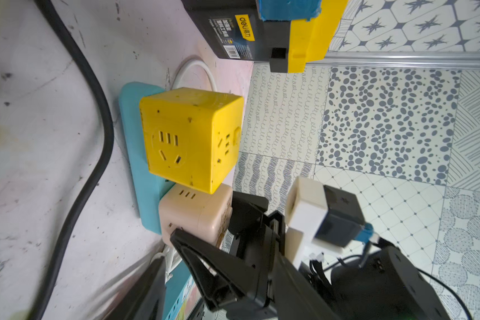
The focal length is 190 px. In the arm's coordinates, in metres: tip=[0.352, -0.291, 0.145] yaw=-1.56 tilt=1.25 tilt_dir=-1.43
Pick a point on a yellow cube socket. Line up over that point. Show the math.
Yellow cube socket: at (191, 120)
Where the gripper would land: (51, 218)
Gap right in the image ≈ 0.043 m
Gap up in the image ≈ 0.063 m
Image right, in the arm's axes = (cos(yaw), sin(yaw)) = (cos(-1.56), sin(-1.56)) = (0.011, -1.000)
Image up, in the arm's axes = (-sin(yaw), cos(yaw)) = (1.000, 0.011)
Move = gap right × image right + gap up × image up = 0.043 × (0.011, -1.000) + 0.063 × (1.000, 0.011) = (0.063, -0.042) m
Goal = tip + move = (0.352, -0.291) + (0.063, -0.042) = (0.415, -0.333) m
Length of the move = √(0.063² + (-0.042)²) = 0.076 m
Already lined up (within 0.02 m)? 0.076 ≥ 0.02, so no
